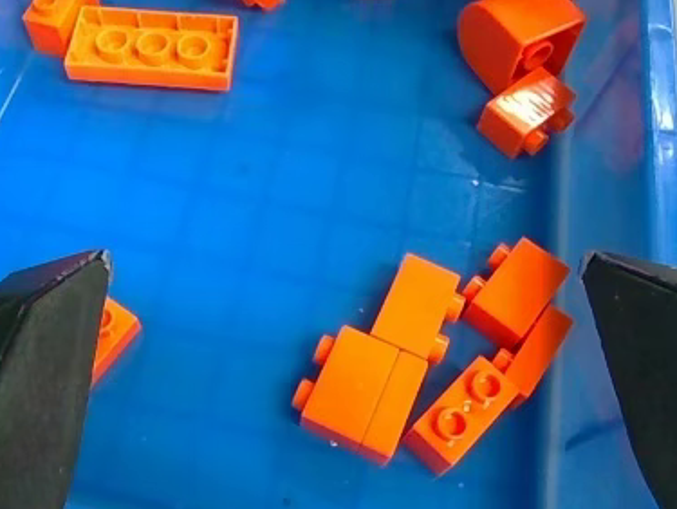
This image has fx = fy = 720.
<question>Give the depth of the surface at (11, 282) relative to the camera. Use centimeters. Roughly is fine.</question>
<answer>8 centimeters</answer>
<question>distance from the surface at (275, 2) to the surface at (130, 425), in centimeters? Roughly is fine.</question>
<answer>17 centimeters</answer>
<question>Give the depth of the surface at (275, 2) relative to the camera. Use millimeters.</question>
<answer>271 millimeters</answer>
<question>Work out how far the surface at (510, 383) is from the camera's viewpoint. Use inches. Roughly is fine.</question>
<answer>8 inches</answer>
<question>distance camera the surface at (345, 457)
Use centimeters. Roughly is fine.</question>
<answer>20 centimeters</answer>
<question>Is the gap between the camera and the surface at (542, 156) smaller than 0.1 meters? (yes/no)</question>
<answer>no</answer>
